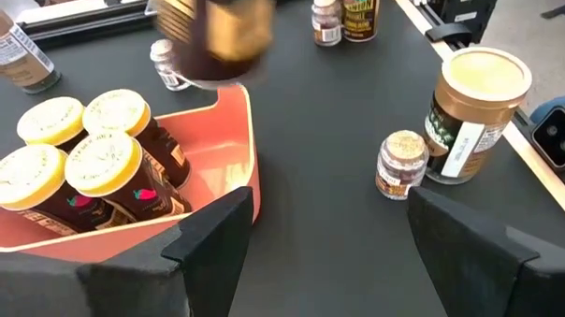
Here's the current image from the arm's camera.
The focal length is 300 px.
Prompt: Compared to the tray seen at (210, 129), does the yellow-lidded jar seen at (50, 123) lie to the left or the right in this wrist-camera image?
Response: Left.

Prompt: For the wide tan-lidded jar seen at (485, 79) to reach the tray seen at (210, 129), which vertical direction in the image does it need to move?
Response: Down.

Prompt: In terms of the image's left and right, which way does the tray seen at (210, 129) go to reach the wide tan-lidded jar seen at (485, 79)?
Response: Right.

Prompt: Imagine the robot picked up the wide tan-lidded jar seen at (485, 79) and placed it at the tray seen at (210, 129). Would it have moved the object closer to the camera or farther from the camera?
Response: Farther.

